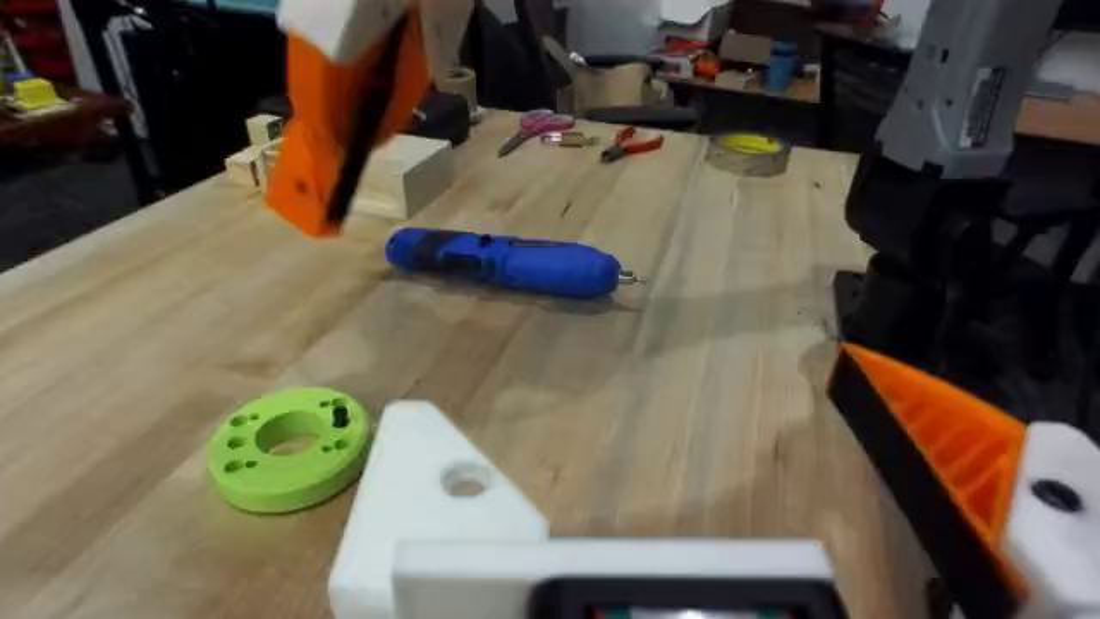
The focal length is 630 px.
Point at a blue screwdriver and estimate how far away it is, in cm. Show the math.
Position in the image: (547, 267)
Edge pixels: (385, 246), (639, 278)
Size in the image = sqrt((639 - 385)^2 + (278 - 246)^2) = 256 px
True size ≈ 22.7 cm
Depth = focal length * true size / size in the image = 630 * 22.7 / 256 = 55.9 cm
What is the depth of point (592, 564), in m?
0.10
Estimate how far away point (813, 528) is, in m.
0.34
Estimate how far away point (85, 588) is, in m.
0.30
